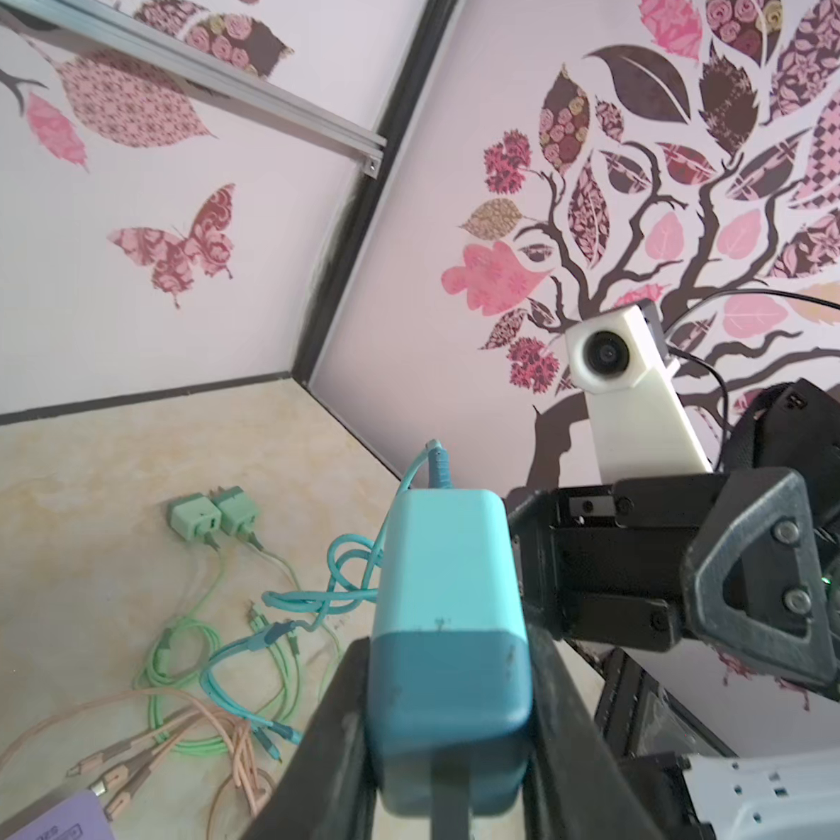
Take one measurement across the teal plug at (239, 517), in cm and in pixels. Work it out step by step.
True span: about 6.0 cm
Opposite edges: (229, 489), (247, 537)
Span in pixels = sqrt((247 - 229)^2 + (537 - 489)^2) = 51 px
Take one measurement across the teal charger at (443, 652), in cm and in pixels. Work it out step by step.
True span: about 2.6 cm
Opposite edges: (371, 652), (528, 652)
Span in pixels = 528 - 371 = 157 px
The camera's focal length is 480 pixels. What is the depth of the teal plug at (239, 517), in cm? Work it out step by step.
Depth = focal length * true span / span in pixels = 480 * 6.0 / 51 = 56.5 cm
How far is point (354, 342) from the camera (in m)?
0.917
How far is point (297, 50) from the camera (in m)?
0.620
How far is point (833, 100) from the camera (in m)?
0.525
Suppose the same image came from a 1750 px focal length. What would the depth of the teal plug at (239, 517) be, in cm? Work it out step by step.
Depth = focal length * true span / span in pixels = 1750 * 6.0 / 51 = 205.9 cm
